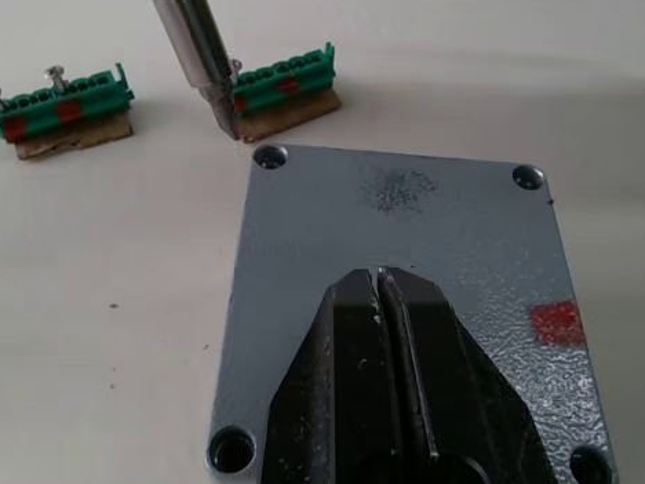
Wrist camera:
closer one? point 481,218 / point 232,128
Point 481,218
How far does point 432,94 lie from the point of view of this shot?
22.7 cm
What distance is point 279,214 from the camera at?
11.6 cm
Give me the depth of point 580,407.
10.0 cm
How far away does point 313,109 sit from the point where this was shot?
21.4 cm
